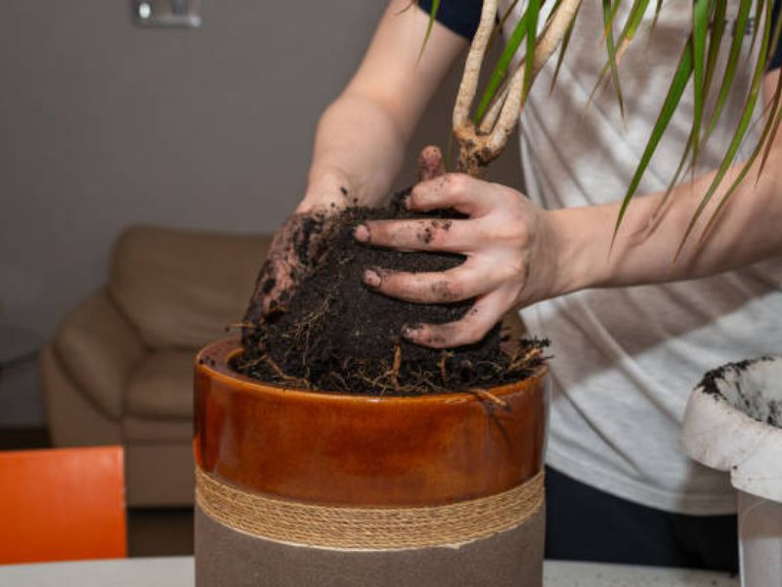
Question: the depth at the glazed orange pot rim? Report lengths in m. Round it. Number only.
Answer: 1.3

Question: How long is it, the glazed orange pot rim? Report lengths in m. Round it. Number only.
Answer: 0.3

